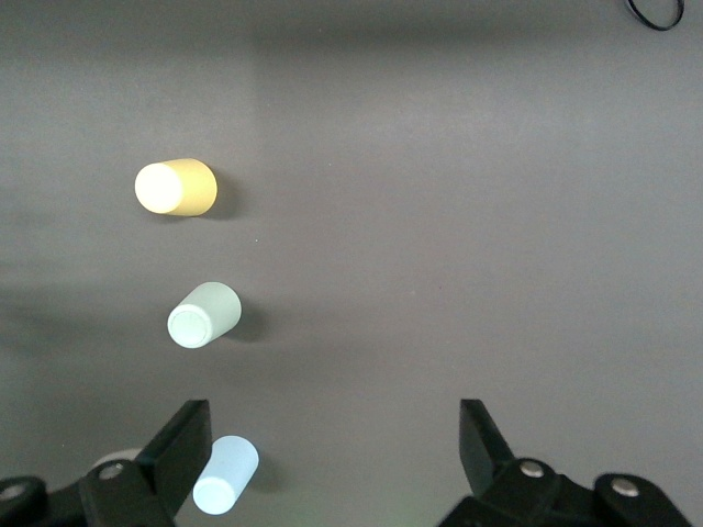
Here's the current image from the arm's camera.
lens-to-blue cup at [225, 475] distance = 557 mm.
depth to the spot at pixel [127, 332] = 609 mm.
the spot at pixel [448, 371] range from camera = 602 mm.
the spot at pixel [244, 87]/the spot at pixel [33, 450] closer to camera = The spot at pixel [244, 87].
